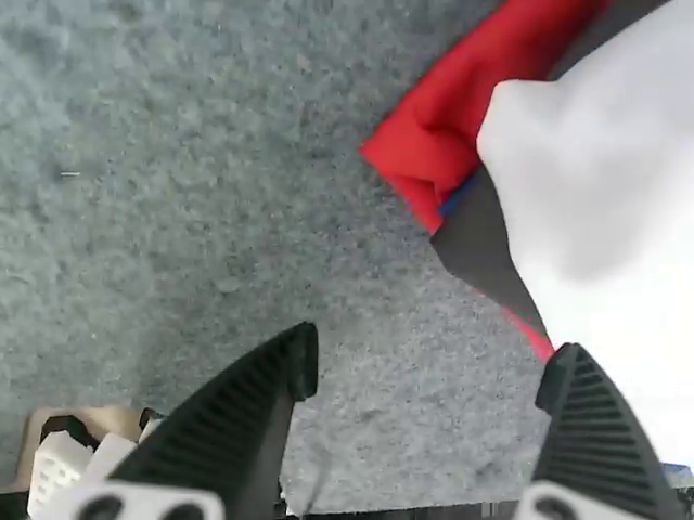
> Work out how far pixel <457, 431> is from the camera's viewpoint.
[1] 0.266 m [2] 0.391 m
1
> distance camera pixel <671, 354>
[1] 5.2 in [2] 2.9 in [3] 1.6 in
1
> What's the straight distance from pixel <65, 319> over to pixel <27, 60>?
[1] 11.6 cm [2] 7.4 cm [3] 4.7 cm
1
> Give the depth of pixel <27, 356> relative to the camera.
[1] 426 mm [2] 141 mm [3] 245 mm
3
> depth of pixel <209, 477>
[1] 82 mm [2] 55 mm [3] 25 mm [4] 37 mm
1
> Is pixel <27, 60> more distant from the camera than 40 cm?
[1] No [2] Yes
1
